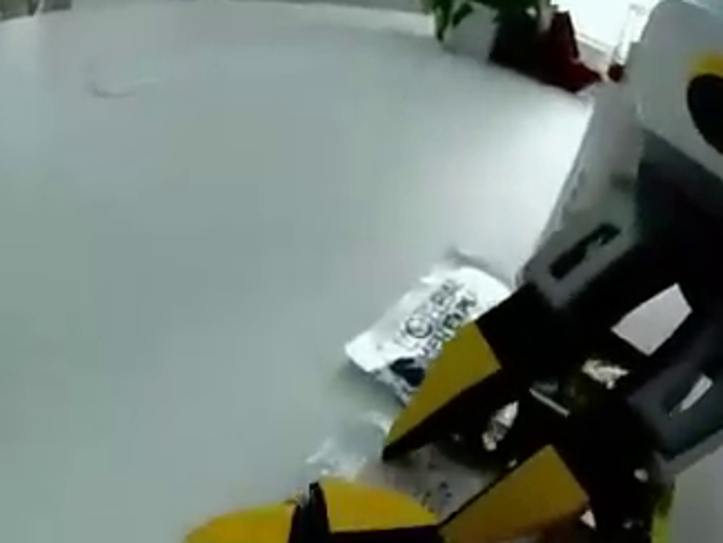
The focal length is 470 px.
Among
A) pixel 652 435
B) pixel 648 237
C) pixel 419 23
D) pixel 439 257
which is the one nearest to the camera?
pixel 652 435

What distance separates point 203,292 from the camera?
0.619 feet

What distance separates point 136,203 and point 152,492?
16.2cm

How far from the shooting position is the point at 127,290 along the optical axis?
0.583ft

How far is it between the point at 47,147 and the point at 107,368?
0.199m

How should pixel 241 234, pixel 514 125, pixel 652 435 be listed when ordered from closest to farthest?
pixel 652 435 → pixel 241 234 → pixel 514 125

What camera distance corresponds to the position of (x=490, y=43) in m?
0.943

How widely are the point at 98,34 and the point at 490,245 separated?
60.7cm

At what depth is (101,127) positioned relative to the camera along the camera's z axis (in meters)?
0.293

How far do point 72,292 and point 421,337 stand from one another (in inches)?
5.84

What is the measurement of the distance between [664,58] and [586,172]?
124 millimetres

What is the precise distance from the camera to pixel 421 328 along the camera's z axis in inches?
7.97

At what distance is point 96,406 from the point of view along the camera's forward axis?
133mm

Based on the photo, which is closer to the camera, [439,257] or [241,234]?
[241,234]

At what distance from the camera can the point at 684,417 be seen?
0.322 feet

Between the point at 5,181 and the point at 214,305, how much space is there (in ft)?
0.537

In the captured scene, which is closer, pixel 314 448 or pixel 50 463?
pixel 50 463

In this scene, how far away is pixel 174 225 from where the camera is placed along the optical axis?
22.1 cm

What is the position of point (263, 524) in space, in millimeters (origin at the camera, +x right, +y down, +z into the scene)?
(-18, 50, 83)

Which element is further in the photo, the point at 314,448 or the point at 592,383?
the point at 592,383

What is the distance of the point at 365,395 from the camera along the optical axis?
0.552ft

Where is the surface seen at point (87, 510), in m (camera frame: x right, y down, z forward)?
(-0.075, 0.069, 0.104)

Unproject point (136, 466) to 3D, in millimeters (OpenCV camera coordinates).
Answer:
(-66, 59, 121)
